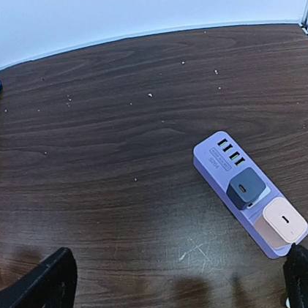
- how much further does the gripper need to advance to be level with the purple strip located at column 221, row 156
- 18.1 cm.
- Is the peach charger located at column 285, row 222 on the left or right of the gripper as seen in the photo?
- Right.
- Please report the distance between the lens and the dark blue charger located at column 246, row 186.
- 22.1 cm.
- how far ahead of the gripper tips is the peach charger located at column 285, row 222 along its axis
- 8.1 cm.
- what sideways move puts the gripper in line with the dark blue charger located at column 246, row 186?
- Right 6.3 cm.
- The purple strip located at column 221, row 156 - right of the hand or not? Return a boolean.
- True
